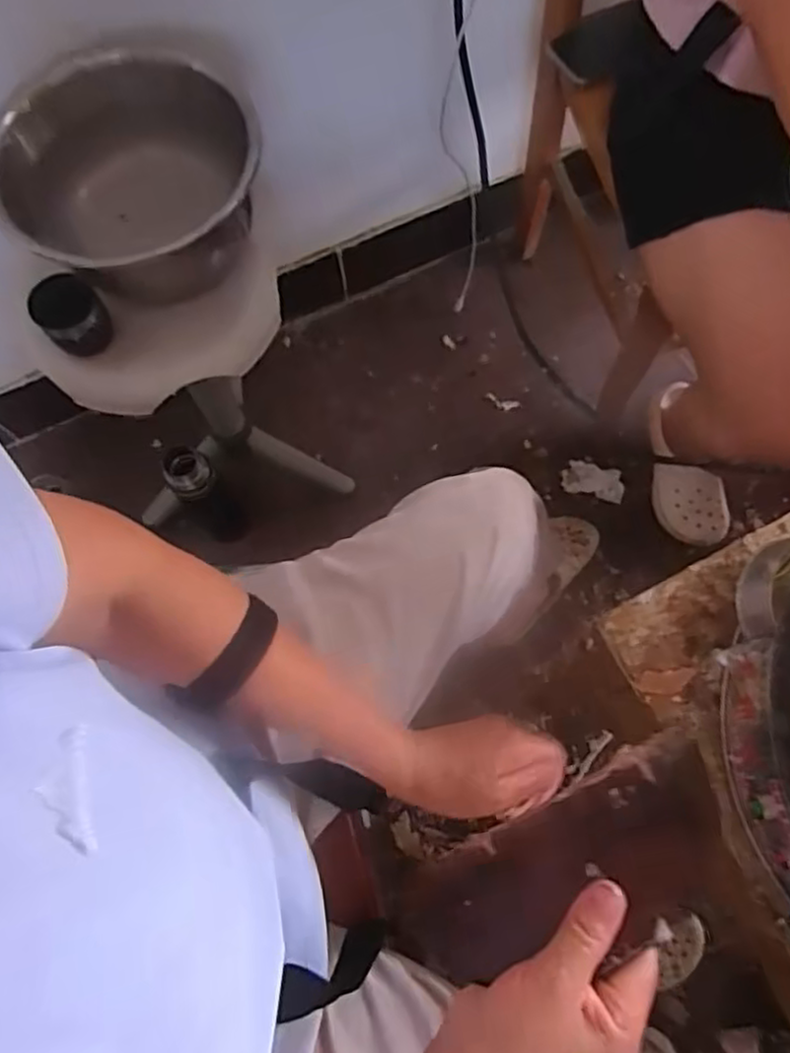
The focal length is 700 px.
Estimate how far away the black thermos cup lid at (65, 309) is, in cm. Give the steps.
Edges: (39, 281), (105, 350)
Actual span ≈ 9.0 cm
Span in the image = √((105 - 39)² + (350 - 281)²) = 95 px
Depth = focal length · actual span / span in the image = 700 · 9.0 / 95 = 66.3 cm
